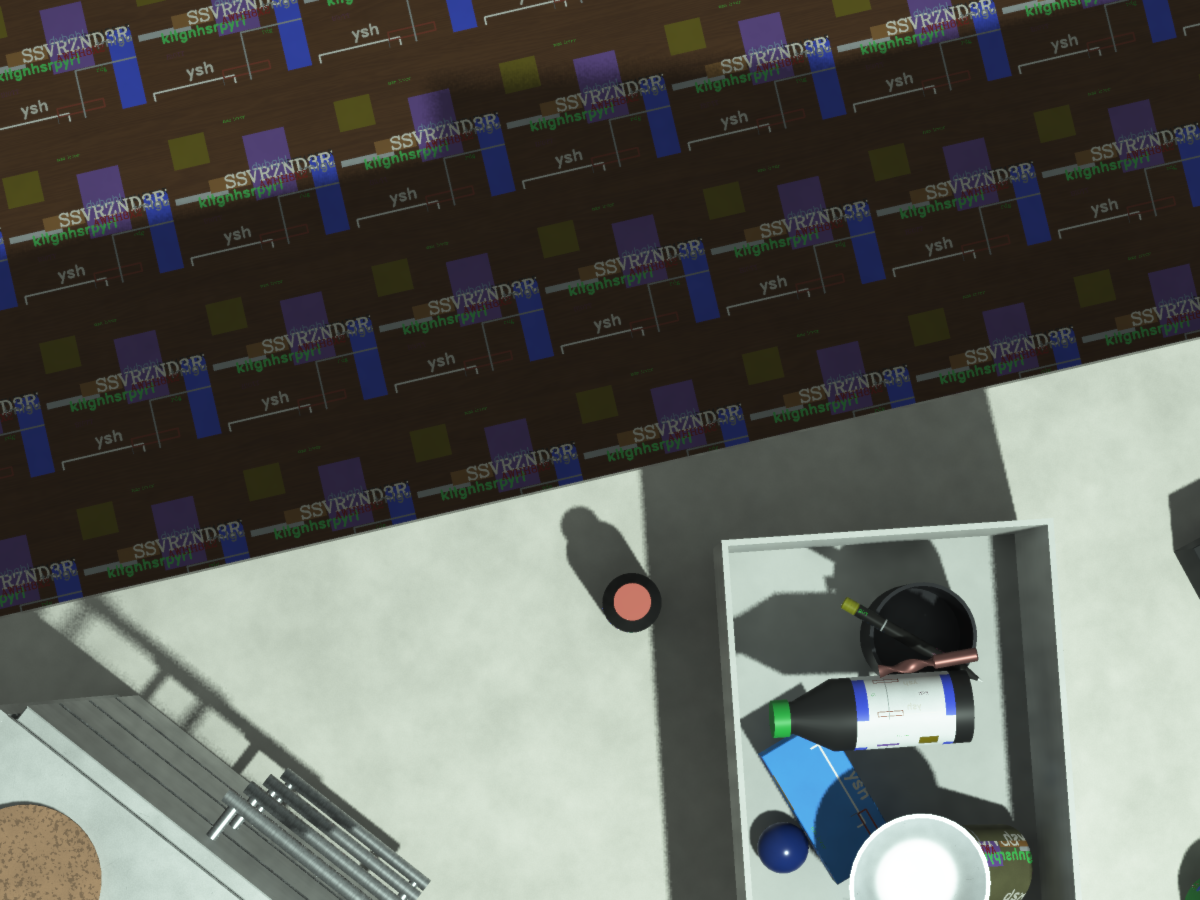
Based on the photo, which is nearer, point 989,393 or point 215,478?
point 989,393

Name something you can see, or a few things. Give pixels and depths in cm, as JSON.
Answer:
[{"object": "bottle", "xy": [880, 711], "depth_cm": 269.4}, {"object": "ball", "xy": [783, 847], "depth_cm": 281.7}]

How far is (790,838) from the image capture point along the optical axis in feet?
9.25

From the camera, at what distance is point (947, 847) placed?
271.6cm

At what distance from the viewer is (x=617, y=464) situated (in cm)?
360.1

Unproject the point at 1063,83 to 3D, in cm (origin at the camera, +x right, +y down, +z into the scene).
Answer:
(49.4, -39.1, 362.4)

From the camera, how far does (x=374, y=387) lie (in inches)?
141.98

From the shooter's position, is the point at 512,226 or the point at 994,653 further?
the point at 512,226

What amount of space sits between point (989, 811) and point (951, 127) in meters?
1.00

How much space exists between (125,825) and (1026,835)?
0.89 meters

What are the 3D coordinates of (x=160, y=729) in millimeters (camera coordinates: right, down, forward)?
(-355, 226, 2746)

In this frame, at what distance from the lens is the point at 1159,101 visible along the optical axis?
362.2cm

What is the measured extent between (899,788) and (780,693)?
0.13 metres

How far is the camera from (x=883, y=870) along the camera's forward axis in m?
2.71

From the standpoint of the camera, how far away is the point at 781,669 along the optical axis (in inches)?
112.94

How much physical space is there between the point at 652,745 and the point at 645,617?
155 mm

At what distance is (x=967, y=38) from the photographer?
3627 mm

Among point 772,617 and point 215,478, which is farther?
point 215,478
